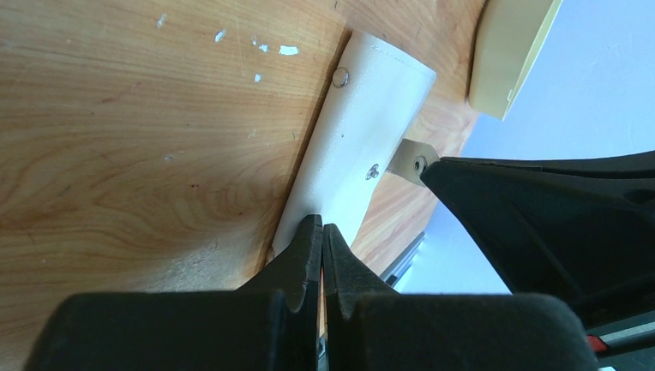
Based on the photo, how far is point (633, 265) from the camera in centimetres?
13.4

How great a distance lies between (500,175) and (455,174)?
0.062 ft

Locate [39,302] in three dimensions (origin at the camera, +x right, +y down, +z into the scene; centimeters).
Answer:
(-5.6, 2.3, 7.0)

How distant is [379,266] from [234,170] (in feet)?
1.110

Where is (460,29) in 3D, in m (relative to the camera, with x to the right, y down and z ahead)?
(0.091, -0.107, 0.251)

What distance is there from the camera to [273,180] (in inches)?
4.98

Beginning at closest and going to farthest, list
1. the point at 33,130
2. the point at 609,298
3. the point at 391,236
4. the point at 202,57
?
the point at 33,130
the point at 202,57
the point at 609,298
the point at 391,236

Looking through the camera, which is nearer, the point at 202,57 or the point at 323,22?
the point at 202,57

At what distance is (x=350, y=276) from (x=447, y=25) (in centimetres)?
18.8

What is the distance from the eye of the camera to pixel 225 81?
0.283 ft

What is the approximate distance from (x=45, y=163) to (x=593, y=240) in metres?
0.172

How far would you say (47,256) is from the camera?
0.221ft

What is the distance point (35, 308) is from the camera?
0.230 ft

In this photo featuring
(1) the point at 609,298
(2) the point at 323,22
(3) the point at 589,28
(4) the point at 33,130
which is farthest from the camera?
(3) the point at 589,28

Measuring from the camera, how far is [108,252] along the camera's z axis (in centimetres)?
7.9

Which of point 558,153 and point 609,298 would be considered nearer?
point 609,298

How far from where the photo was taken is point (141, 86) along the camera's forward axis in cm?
6.8

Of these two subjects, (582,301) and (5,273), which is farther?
(582,301)

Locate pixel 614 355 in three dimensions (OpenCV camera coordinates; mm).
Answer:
(105, 62, 136)

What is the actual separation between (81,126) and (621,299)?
175mm

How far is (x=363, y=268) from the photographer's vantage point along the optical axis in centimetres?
9.5

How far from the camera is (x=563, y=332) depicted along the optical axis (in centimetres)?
3.4

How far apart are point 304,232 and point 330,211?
3.5cm
